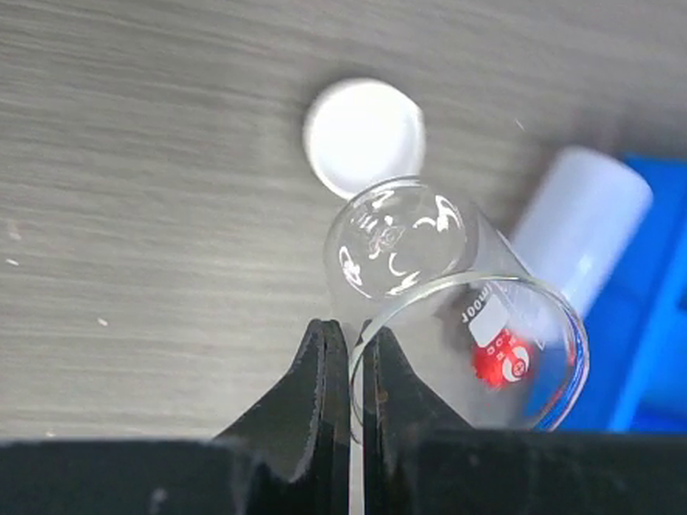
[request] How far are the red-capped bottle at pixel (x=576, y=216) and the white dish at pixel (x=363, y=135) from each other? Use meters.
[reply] 0.129 m
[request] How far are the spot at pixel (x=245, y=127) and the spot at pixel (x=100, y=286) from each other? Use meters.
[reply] 0.119 m
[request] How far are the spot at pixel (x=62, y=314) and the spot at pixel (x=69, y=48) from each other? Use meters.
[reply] 0.141 m
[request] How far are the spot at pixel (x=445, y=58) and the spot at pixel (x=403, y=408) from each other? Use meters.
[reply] 0.306 m
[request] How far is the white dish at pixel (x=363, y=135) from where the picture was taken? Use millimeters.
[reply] 339 mm
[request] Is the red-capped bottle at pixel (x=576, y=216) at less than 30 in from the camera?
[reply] yes
